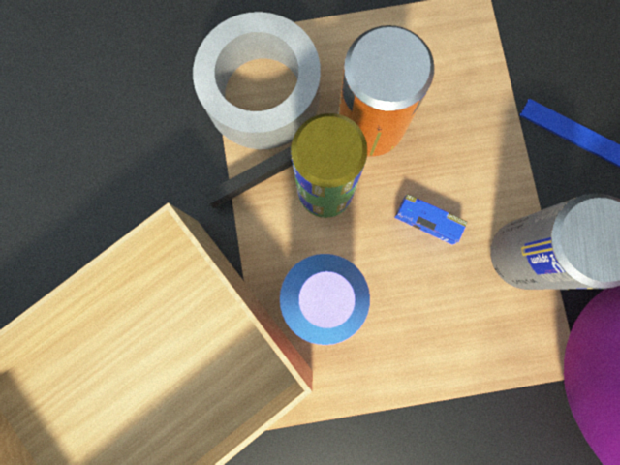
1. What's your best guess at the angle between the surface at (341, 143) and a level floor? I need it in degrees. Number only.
0
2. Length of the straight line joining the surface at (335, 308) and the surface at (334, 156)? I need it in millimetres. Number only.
113
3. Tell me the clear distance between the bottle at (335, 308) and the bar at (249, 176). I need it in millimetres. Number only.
95
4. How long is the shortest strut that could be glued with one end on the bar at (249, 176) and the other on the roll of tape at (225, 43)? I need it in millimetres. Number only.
10
